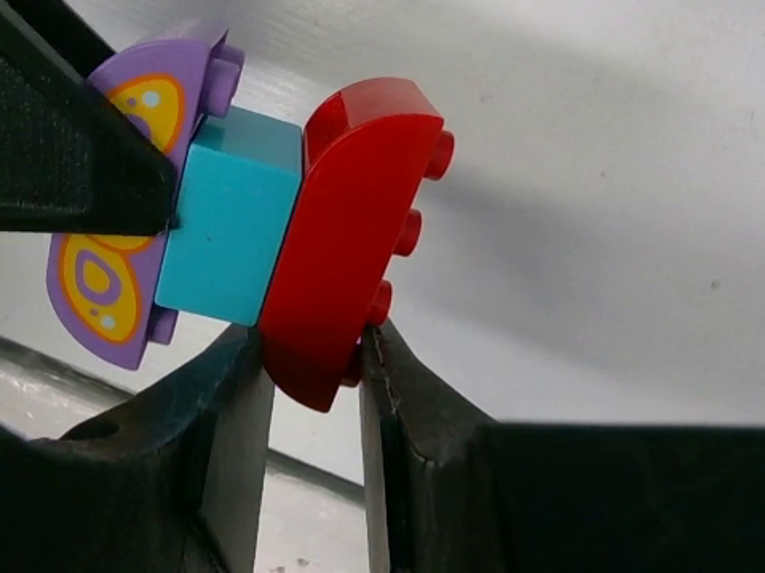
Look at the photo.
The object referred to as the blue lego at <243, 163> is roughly 4.0 centimeters long.
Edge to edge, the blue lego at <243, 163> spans 1.9 centimeters.
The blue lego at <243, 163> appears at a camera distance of 10.6 centimeters.
